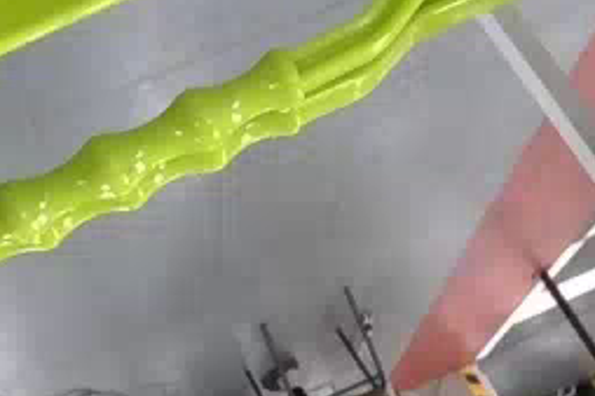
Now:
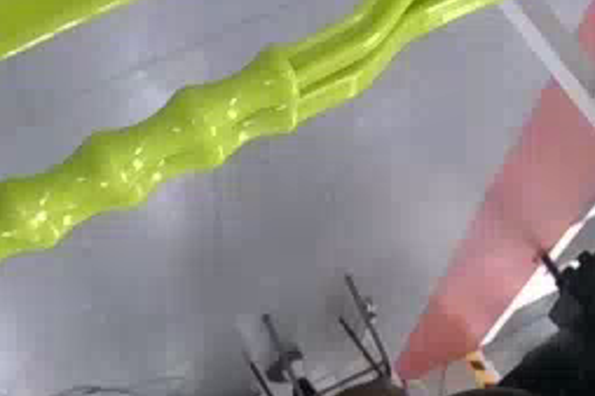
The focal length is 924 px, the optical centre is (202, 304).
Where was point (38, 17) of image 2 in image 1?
moved
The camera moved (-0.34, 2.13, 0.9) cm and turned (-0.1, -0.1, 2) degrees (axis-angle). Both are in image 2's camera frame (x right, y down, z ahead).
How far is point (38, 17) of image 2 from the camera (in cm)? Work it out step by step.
Match in image 1: it moved, so can't triangulate
Estimated depth ≈ 35.0 cm
